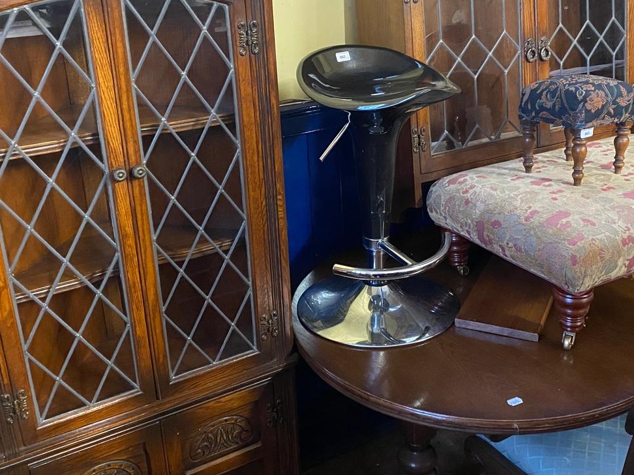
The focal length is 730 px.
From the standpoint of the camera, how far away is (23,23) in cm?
122

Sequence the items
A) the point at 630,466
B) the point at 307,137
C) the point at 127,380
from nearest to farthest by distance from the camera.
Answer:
1. the point at 630,466
2. the point at 127,380
3. the point at 307,137

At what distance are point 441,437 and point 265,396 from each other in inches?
35.1

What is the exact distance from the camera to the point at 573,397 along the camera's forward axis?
136cm

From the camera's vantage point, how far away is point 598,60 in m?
2.04

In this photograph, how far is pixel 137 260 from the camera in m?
1.45

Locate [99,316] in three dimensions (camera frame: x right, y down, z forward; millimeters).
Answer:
(-426, 154, 1473)

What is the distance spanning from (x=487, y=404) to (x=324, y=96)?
2.19 ft

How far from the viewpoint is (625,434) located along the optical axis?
1.62m

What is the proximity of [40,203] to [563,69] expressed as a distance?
55.5 inches

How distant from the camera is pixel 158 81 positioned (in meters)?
1.37

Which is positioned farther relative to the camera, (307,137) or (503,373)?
(307,137)

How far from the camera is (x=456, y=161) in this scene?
73.5 inches

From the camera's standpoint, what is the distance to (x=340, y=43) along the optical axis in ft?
6.39

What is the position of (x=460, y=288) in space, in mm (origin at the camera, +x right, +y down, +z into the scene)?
(350, 123, 1771)

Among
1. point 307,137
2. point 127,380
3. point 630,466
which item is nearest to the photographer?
point 630,466

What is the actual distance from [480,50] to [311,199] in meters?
0.61

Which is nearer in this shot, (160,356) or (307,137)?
(160,356)

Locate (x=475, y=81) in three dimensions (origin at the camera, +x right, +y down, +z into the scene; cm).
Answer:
(41, -41, 187)

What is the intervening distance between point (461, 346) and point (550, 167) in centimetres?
54

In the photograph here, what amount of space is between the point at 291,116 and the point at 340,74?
1.23 ft

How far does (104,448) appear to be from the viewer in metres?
1.54
